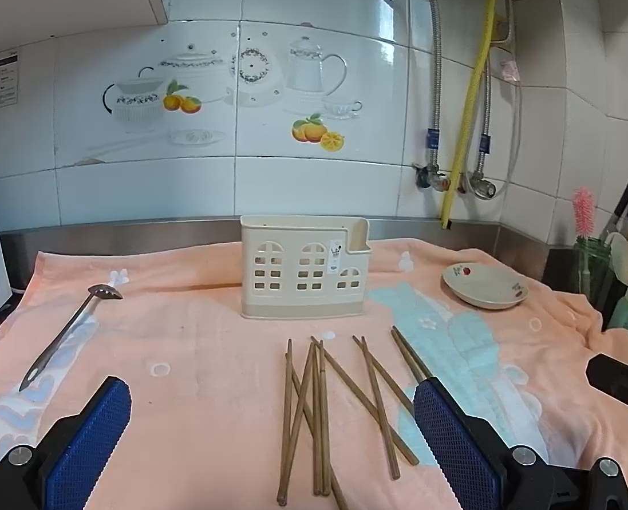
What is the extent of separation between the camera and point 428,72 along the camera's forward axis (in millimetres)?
633

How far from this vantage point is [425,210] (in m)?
0.74

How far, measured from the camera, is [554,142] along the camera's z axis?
2.047 feet

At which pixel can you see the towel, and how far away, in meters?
(183,426), 0.296 meters

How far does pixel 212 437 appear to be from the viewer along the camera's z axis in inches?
11.47

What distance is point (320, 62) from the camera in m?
0.57

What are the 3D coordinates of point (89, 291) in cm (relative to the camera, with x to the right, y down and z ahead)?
(-34.4, 5.2, 46.3)

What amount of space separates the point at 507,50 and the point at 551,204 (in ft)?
1.24

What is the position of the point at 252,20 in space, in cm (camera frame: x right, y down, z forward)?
(-9.3, -40.9, 50.6)

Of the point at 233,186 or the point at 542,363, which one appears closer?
the point at 542,363

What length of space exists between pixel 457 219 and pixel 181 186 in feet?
1.95

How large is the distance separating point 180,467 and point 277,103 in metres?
0.56

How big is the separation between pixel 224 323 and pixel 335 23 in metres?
0.56

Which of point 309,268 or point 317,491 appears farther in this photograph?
point 309,268

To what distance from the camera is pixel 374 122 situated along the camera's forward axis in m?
0.64

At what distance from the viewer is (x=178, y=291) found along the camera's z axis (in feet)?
1.83

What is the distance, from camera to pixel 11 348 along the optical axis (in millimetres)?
324

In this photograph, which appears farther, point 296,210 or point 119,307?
point 296,210
